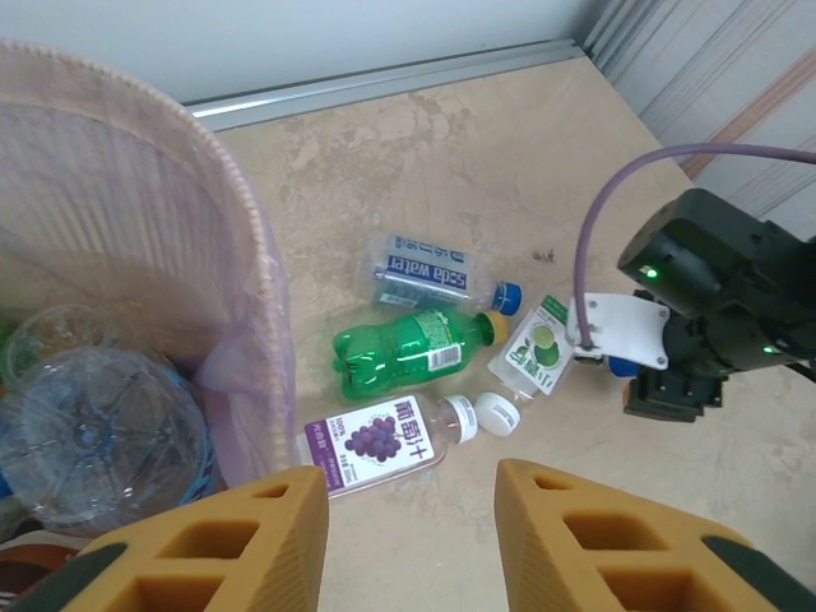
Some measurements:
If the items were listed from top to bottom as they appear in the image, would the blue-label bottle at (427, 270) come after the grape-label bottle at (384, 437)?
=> no
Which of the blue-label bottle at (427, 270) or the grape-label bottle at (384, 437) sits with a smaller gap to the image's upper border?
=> the blue-label bottle
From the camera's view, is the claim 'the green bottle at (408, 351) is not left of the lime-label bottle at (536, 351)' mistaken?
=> yes
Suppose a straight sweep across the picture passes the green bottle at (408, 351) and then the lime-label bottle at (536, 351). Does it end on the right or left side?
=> right
